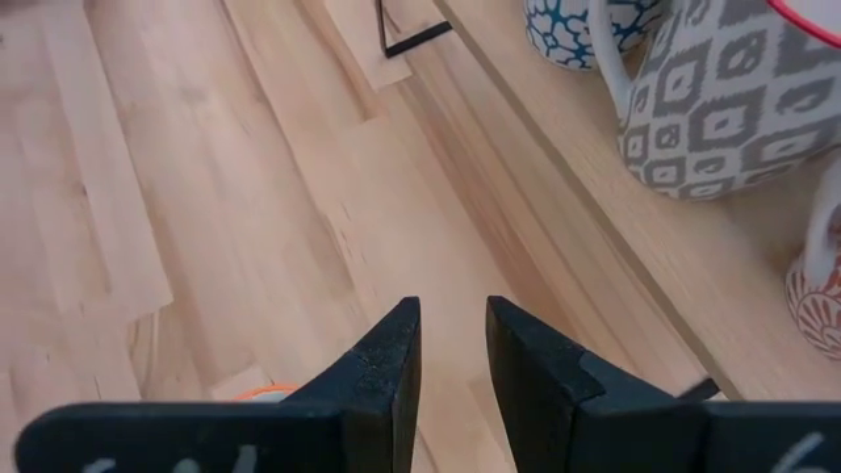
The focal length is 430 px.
Query: Does the extended centerline of the gripper come within 40 millimetres of the handle at pixel [609, 58]?
(A) Yes
(B) No
Result: (B) No
Query: Determine how far the end effector tips are from the pink mug at pixel [812, 277].
(A) 379 millimetres
(B) 247 millimetres
(C) 160 millimetres
(D) 104 millimetres
Result: (C) 160 millimetres
Query: Given the gripper's current pointing direction, how far ahead of the fingertips is the handle at pixel [609, 58]?
(A) 162 millimetres
(B) 107 millimetres
(C) 246 millimetres
(D) 70 millimetres
Result: (B) 107 millimetres
